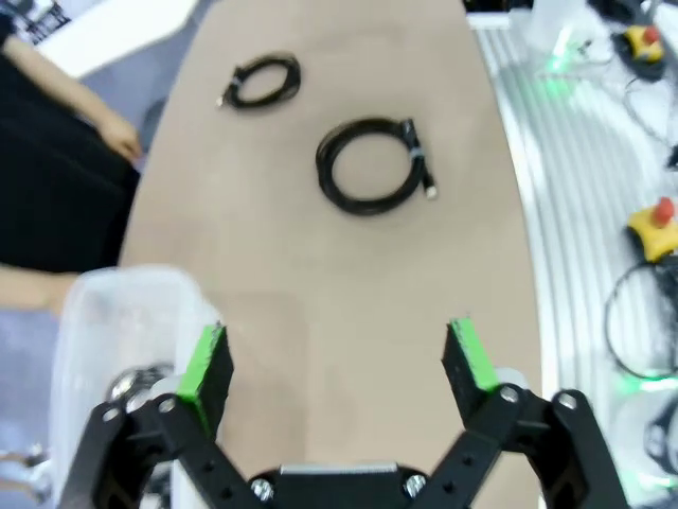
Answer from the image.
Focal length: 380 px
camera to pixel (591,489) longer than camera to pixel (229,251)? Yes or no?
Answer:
no
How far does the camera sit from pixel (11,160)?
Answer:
Judging by eye, pixel (11,160) is 45.4 cm from the camera.
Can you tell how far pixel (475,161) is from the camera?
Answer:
Pixel (475,161) appears at a camera distance of 47.7 cm.
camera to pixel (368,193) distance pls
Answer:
In camera coordinates, pixel (368,193) has a depth of 49.5 cm.
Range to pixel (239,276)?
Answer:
Pixel (239,276) is at a depth of 49.6 cm.
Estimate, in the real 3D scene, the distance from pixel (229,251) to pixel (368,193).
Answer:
Going straight from pixel (229,251) to pixel (368,193) covers 20.3 cm.
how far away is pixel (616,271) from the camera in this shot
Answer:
The distance from the camera to pixel (616,271) comes out to 51.4 cm.
